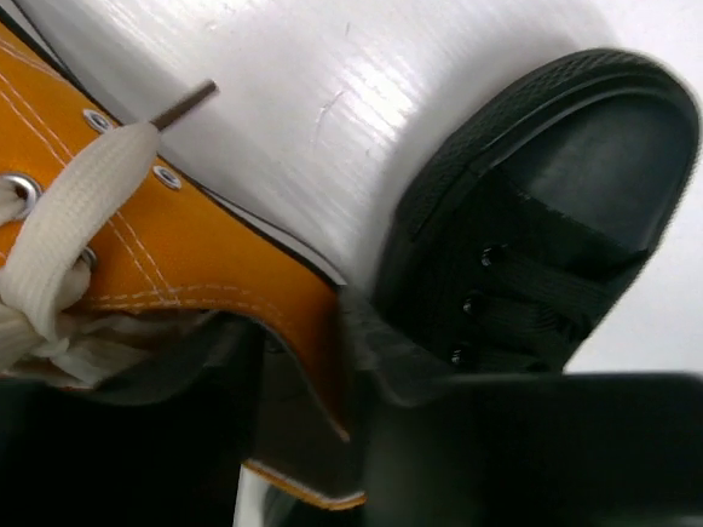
Query: If someone said the all-black shoe at (535,217) is farther from the camera than the orange shoe at (75,253), would they be wrong or right?
Result: right
Query: Seen from the camera, which direction should I sweep my arm to get from the orange shoe at (75,253) over to the all-black shoe at (535,217): right or left?
Result: right
Query: With x increasing to the right across the image, is the x-coordinate of the orange shoe at (75,253) less than that of the all-black shoe at (535,217)?
Result: yes
